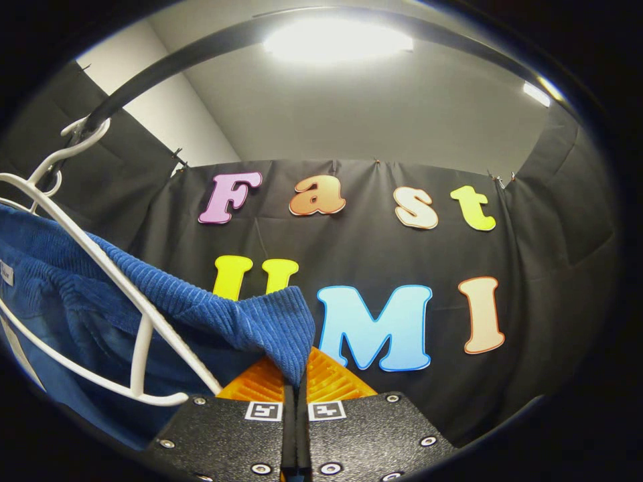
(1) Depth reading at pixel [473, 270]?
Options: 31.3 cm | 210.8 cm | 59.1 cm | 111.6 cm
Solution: 59.1 cm
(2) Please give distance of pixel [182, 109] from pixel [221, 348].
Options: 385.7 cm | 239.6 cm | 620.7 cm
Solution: 239.6 cm
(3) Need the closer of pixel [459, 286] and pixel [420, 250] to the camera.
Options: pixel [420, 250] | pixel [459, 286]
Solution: pixel [459, 286]
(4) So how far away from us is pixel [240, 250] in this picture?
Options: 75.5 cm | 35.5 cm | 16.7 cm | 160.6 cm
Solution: 75.5 cm
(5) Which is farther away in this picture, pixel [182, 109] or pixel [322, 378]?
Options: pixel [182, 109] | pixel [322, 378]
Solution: pixel [182, 109]
